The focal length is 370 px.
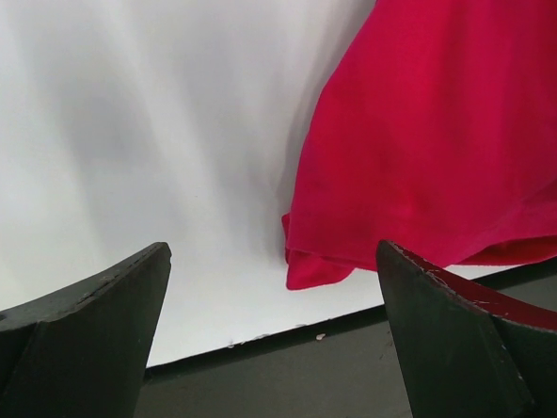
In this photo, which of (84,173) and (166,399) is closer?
(84,173)

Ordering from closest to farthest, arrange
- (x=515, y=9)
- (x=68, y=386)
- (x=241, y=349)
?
1. (x=68, y=386)
2. (x=515, y=9)
3. (x=241, y=349)

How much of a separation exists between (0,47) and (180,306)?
14.6 cm

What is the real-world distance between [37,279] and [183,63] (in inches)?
5.17

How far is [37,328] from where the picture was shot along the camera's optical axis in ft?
0.221

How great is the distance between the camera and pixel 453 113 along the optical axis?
16.3cm

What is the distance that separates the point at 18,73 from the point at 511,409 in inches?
8.13

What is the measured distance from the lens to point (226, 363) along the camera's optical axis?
0.211m

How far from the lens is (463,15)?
153mm

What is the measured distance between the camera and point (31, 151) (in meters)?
0.168

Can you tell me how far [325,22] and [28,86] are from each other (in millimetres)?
137

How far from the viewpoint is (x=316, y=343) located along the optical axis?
0.214 m

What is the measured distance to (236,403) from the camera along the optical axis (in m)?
0.217

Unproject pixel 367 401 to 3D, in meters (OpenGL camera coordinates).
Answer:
(0.055, -0.119, -0.228)

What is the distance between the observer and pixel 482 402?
0.249 feet

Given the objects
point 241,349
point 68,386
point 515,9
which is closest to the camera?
point 68,386

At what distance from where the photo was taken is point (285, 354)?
0.213 meters

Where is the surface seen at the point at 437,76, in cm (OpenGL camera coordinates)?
(6.9, 5.8, -15.9)

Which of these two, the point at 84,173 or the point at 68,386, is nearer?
the point at 68,386

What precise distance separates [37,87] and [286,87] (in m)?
0.112

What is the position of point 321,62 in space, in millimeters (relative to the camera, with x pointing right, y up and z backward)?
(20, 69, -173)

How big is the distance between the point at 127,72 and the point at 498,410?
0.177 m

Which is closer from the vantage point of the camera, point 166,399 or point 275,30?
point 275,30
